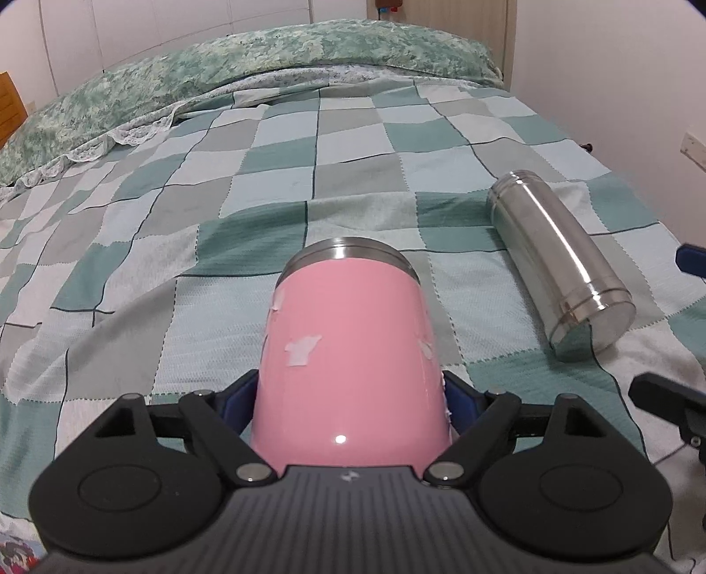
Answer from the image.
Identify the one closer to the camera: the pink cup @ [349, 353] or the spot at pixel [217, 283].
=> pink cup @ [349, 353]
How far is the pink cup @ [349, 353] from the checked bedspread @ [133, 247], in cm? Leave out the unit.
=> 29.6
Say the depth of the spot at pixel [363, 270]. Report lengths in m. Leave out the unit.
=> 0.135
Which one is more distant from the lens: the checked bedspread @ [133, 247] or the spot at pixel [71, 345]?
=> checked bedspread @ [133, 247]
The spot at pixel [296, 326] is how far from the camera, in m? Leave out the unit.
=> 0.122
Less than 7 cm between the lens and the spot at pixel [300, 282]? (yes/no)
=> no
